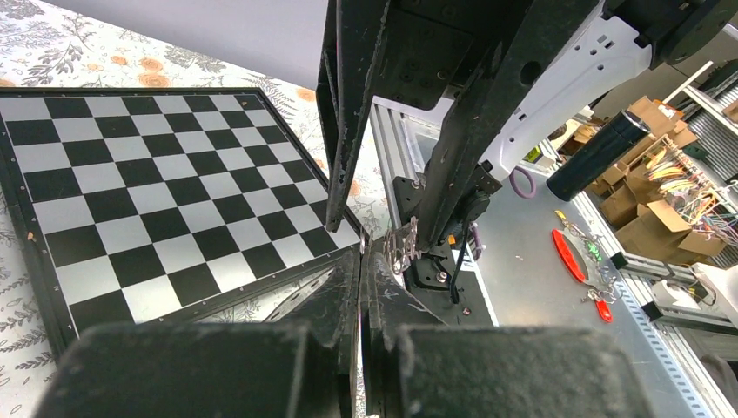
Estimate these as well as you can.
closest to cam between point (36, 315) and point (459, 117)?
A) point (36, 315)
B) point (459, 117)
B) point (459, 117)
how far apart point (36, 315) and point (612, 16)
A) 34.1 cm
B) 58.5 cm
B) 58.5 cm
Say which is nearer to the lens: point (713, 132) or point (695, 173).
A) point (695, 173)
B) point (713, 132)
A) point (695, 173)
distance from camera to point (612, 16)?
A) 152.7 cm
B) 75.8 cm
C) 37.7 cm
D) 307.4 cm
C) 37.7 cm
